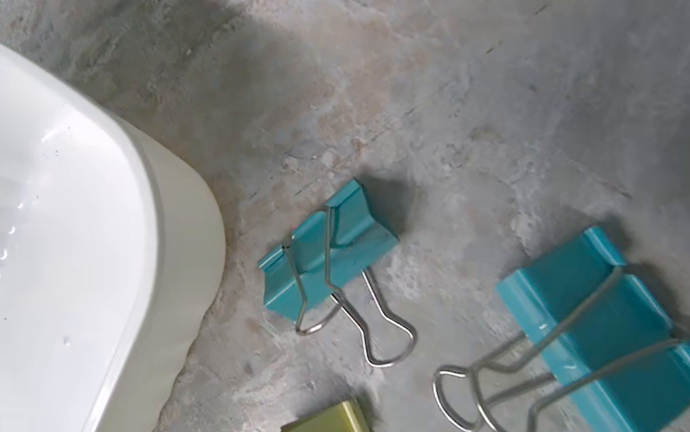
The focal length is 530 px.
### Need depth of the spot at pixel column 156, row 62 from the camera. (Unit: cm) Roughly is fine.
~24 centimetres

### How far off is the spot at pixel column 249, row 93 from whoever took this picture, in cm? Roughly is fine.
~22 centimetres

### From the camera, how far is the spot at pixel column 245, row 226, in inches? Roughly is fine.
~8 inches

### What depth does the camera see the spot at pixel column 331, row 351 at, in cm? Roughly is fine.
~19 centimetres

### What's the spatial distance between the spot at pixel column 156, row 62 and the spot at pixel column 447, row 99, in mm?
~133 millimetres

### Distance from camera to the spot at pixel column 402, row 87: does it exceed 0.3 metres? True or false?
false

